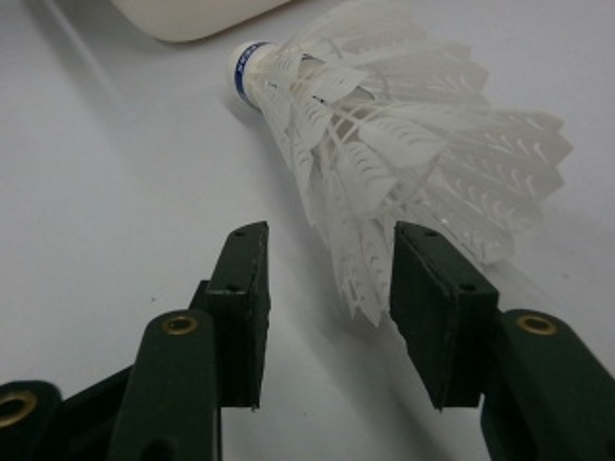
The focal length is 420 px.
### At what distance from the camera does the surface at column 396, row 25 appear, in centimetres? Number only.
11

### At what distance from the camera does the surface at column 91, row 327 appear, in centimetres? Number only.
13

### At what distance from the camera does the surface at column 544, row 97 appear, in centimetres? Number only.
17

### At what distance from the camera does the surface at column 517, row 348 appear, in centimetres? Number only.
6

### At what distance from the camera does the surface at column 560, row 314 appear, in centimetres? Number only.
12

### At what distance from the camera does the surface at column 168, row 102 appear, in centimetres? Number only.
19

